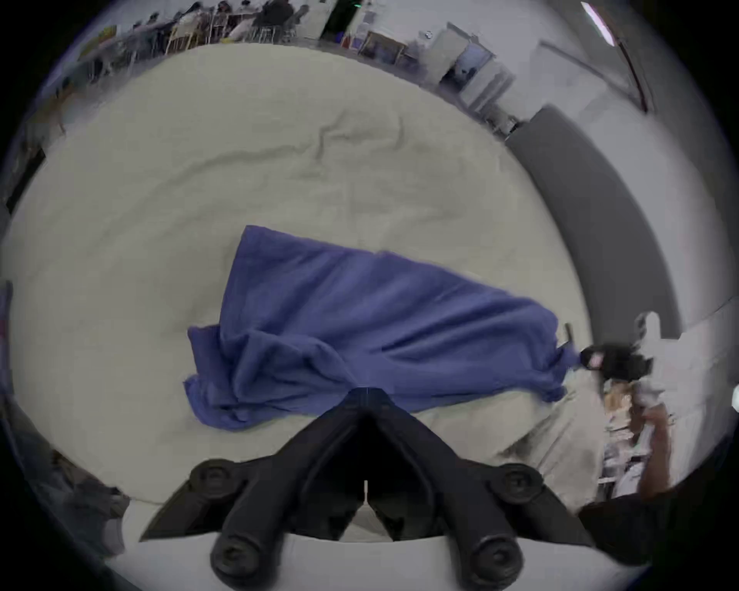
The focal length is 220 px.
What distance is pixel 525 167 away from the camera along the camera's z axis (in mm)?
960

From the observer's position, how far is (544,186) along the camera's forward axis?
2.819 feet

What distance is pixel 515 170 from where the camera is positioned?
835 mm

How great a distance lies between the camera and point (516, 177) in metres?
0.763

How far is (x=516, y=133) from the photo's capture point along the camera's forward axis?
3.149 ft

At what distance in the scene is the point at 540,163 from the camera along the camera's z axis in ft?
2.810

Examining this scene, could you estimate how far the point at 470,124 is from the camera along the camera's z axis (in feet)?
2.513
